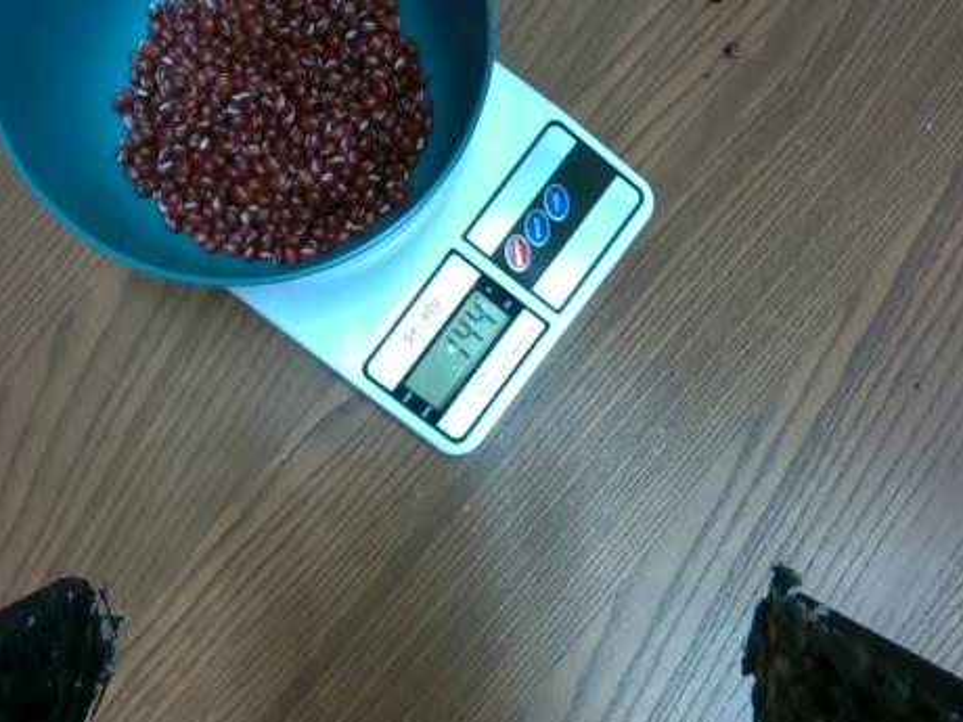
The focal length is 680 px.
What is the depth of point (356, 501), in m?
0.314
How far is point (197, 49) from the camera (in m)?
0.269
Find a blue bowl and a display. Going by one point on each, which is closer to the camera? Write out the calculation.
Blue bowl: pixel (53, 42), depth ~ 24.5 cm
Display: pixel (467, 335), depth ~ 30.0 cm
Compare the depths: 24.5 < 30.0
Answer: blue bowl
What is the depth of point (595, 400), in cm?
31.7
